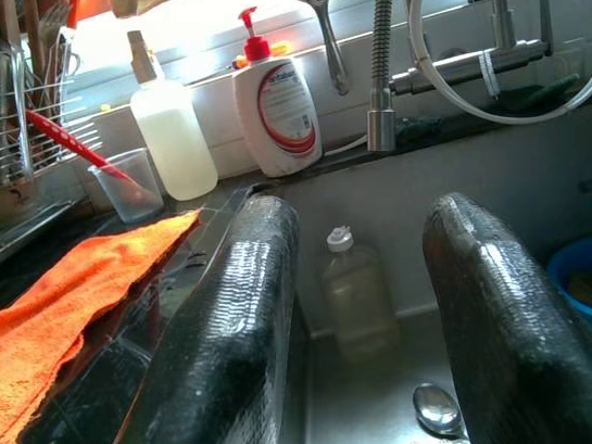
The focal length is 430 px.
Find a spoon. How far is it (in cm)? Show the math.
Pixel: (437, 407)
Opposite edges: (437, 385), (437, 436)
Size in pixels = 436 − 385 = 51 px
Real size ≈ 5.4 cm
Depth = focal length × real size / size in pixels = 430 × 5.4 / 51 = 45.5 cm
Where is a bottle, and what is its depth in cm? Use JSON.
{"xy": [355, 288], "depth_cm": 49.7}
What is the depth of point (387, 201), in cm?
52.5
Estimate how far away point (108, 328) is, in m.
0.305
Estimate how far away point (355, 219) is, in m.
0.533
